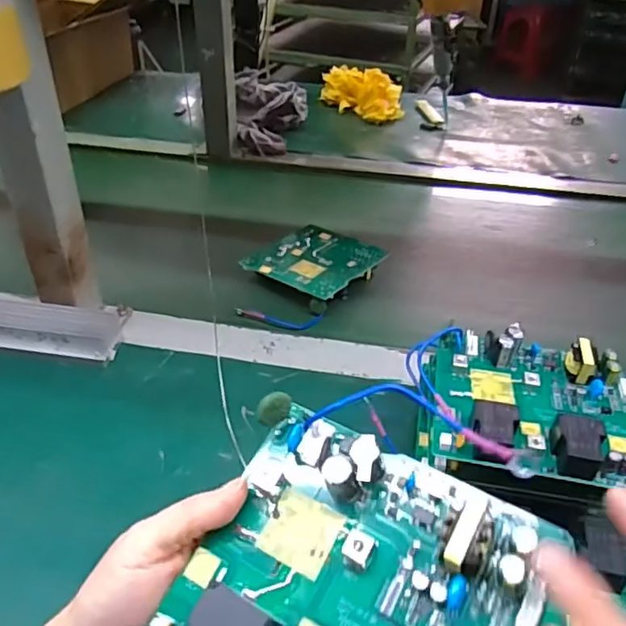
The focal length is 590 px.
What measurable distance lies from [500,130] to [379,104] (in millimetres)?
217

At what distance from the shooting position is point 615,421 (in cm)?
38.0

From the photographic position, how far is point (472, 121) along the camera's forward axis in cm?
105.0

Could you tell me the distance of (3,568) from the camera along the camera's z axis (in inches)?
14.56

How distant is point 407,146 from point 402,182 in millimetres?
135

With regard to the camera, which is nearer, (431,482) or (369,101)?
(431,482)

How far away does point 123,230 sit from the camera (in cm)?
75.2

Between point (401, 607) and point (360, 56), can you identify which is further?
point (360, 56)

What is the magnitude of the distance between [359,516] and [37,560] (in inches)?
9.81

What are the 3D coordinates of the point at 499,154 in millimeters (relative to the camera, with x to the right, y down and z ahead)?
(296, -252, 931)

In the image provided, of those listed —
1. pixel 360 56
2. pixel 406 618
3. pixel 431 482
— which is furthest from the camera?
pixel 360 56

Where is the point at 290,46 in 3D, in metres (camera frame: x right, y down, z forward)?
(-0.068, -0.794, 1.746)

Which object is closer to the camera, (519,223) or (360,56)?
(519,223)

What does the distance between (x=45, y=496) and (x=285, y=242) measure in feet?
1.205

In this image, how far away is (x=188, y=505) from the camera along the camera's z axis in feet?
0.810

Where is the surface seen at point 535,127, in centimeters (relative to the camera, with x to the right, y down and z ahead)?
(39.4, -32.8, 104.0)

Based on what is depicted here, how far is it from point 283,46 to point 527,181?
3.807ft

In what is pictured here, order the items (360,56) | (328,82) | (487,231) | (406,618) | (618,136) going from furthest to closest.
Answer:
1. (360,56)
2. (328,82)
3. (618,136)
4. (487,231)
5. (406,618)

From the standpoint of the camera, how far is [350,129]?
3.328 ft

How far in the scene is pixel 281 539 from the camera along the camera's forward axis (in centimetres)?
24.5

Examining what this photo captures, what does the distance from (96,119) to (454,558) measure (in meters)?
1.110

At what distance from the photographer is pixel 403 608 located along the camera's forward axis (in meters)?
0.221

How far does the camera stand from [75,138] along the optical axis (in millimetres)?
862
